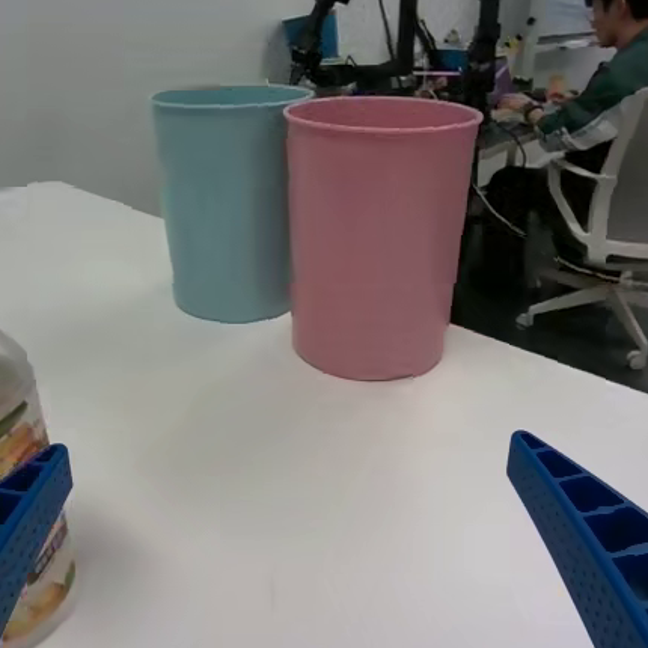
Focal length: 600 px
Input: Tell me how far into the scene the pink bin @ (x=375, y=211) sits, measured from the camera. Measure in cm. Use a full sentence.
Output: The pink bin @ (x=375, y=211) sits 44.8 cm from the camera.
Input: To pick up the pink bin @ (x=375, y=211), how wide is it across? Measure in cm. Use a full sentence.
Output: Width-wise, the pink bin @ (x=375, y=211) comes in at 14.1 cm.
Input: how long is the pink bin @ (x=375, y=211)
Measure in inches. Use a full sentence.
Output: The overall length of the pink bin @ (x=375, y=211) works out to 10.4 in.
